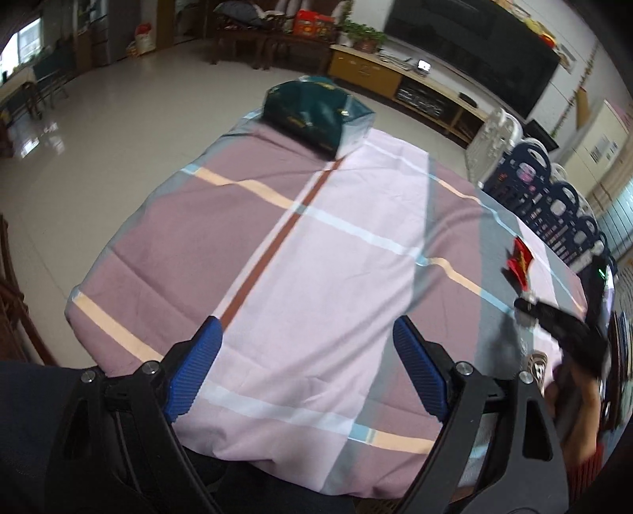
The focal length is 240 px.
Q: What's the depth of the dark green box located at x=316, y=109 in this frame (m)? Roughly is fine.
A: 0.30 metres.
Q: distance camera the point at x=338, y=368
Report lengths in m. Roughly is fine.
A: 0.18 metres.
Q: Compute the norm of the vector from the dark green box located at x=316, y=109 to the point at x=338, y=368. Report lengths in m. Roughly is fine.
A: 0.32 metres.
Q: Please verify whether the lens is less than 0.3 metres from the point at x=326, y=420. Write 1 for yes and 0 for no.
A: 1
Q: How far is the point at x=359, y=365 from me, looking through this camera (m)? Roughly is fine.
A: 0.19 metres.
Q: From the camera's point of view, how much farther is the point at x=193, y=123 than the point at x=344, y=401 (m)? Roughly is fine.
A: 1.01 metres.
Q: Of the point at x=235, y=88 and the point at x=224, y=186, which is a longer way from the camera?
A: The point at x=235, y=88.
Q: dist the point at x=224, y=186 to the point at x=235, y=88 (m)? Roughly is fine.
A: 1.79 metres.
